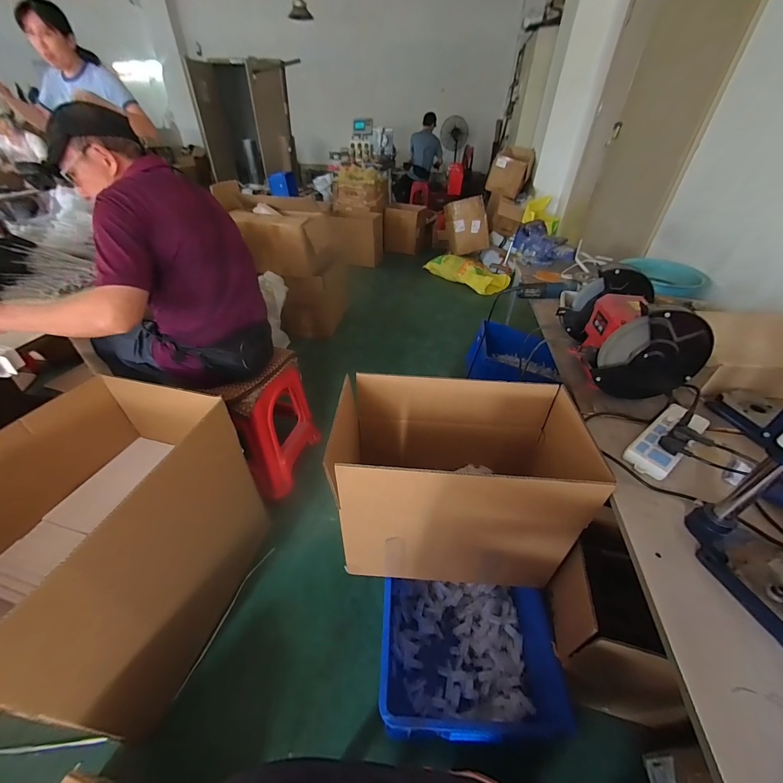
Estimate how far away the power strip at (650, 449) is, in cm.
70.4
